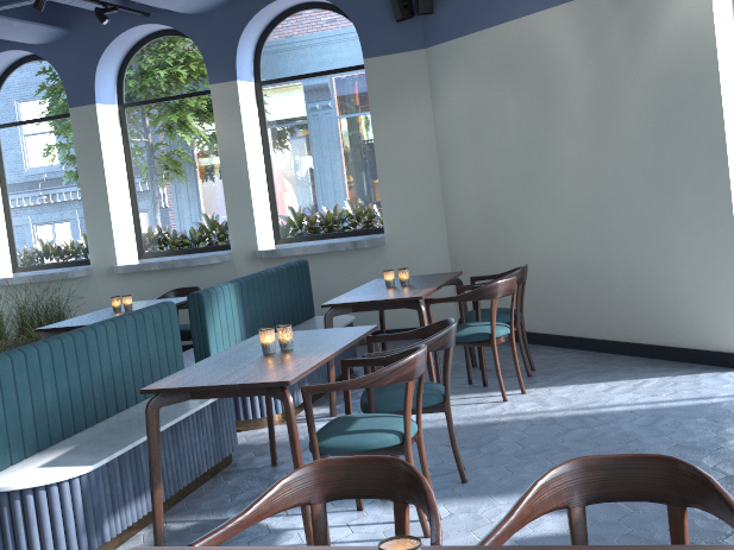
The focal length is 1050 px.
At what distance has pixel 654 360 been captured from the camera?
305 inches

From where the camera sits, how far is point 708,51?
23.0ft

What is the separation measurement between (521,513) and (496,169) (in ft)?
22.3

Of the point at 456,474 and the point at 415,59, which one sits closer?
the point at 456,474

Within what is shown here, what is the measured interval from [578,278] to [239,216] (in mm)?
3597

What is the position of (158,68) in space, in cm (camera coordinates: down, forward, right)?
(-219, 1101, -220)

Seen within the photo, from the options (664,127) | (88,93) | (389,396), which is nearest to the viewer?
(389,396)

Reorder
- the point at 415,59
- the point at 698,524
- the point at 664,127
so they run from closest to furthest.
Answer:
the point at 698,524 → the point at 664,127 → the point at 415,59

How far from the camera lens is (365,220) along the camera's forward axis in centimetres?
1061

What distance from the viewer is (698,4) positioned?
23.0 feet

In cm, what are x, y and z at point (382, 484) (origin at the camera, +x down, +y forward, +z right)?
(56, 283, 4)

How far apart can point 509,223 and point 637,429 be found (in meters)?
3.42

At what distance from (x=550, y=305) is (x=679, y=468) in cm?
627

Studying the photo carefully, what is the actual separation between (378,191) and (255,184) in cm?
124

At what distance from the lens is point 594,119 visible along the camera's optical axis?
8.00 metres

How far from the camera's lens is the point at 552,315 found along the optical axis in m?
8.76

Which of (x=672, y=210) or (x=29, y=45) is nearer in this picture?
(x=672, y=210)

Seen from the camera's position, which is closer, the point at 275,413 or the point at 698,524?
the point at 698,524

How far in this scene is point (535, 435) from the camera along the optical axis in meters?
6.01

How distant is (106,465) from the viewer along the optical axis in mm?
4683

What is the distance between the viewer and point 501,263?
30.3 feet

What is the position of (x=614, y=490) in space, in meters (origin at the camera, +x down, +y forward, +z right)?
(0.52, 2.61, 0.59)

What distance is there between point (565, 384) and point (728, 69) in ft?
7.59
